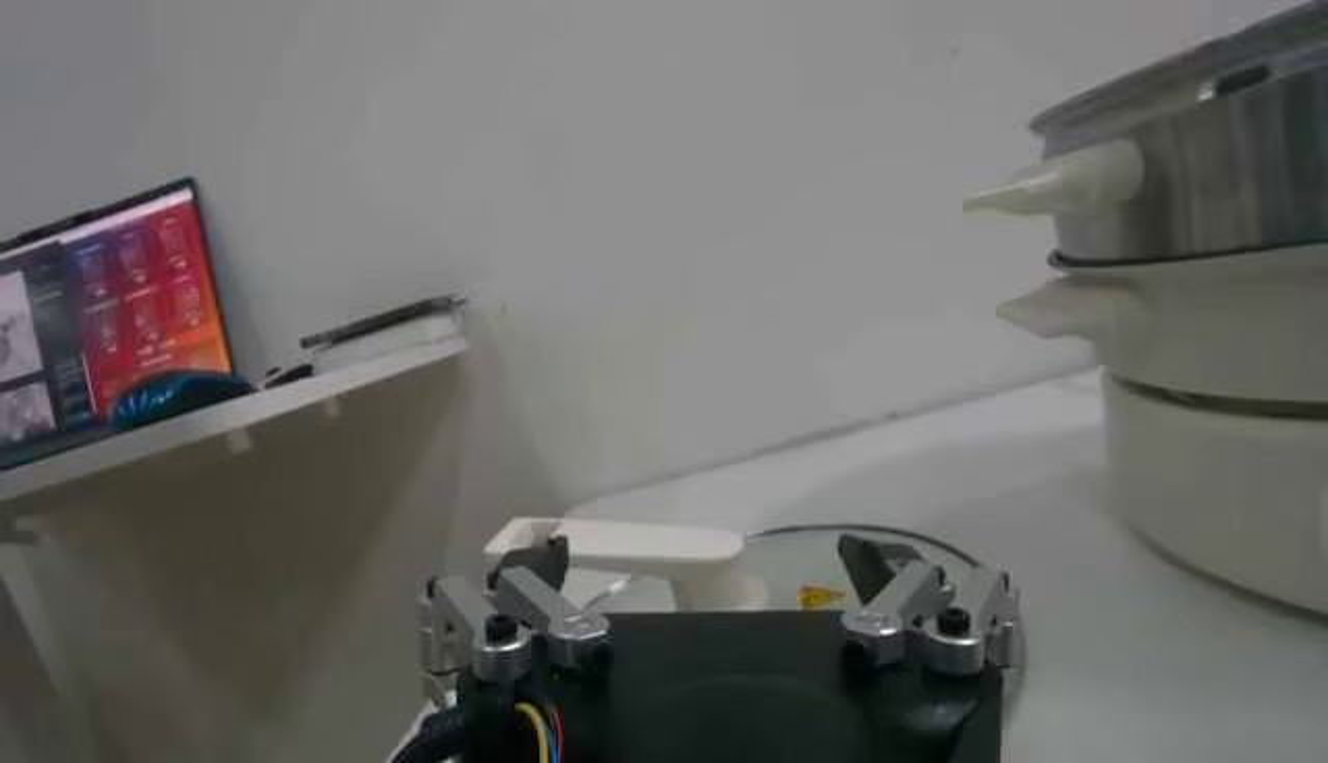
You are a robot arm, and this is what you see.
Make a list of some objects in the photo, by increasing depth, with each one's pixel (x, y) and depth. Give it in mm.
- white electric steamer pot: [1185, 195], 245 mm
- blue computer mouse: [164, 394], 494 mm

